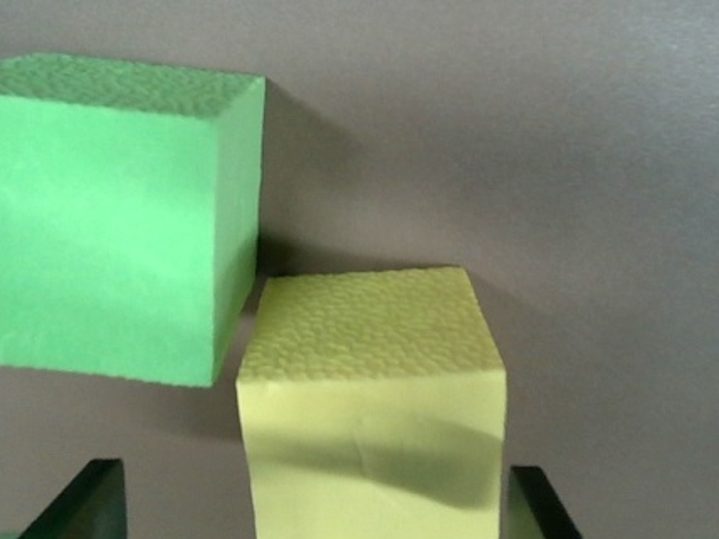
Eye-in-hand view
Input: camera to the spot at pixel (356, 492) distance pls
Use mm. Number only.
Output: 155
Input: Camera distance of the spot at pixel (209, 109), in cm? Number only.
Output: 12.7
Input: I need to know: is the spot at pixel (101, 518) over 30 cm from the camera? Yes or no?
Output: No.
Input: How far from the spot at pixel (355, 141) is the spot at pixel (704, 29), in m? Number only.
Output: 0.097
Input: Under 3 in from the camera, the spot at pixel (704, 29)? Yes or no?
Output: No.
